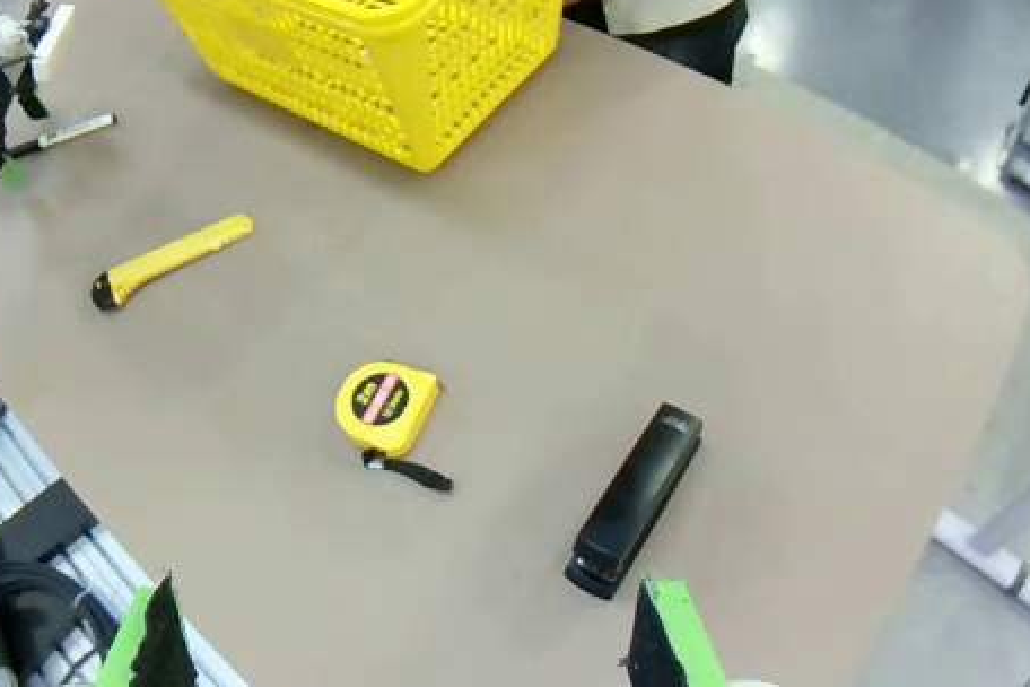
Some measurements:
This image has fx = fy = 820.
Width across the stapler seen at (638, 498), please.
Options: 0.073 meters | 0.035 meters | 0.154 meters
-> 0.035 meters
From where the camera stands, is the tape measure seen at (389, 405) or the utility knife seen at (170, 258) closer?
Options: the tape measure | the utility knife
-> the tape measure
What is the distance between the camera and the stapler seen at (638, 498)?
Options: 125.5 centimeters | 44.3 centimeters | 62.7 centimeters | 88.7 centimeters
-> 44.3 centimeters
